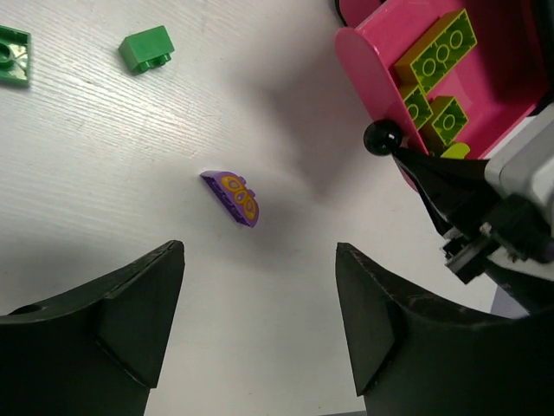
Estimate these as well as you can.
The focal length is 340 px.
**Question:** If the purple lego at 232,196 were pushed straight toward the green lego at 147,49, which way would it move from the camera's view, left or right?
Options: left | right
**Answer:** left

**Question:** Sliding the drawer at 485,95 straight sideways out of the frame, which way is the shorter trip, right or left?
Options: left | right
**Answer:** right

**Question:** If every pixel's x were replaced by width minus x, which side would the green lego at 147,49 land on, right or left?
Options: left | right
**Answer:** right

**Question:** If pixel rows were numbered from the bottom of the photo upward, which of the purple lego at 232,196 or the green lego at 147,49 would sit on a lower-numbered row?
Options: the green lego | the purple lego
**Answer:** the purple lego

